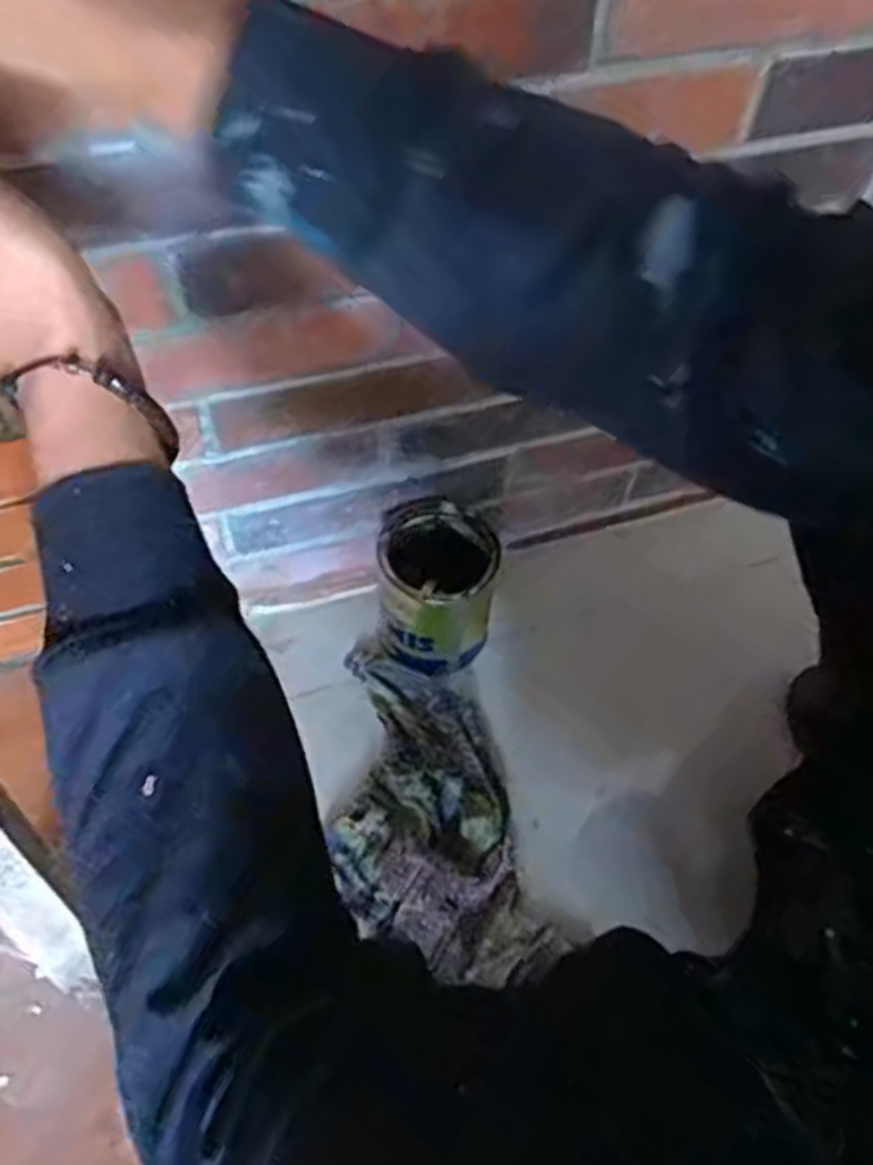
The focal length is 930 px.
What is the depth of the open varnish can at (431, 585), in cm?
79.9
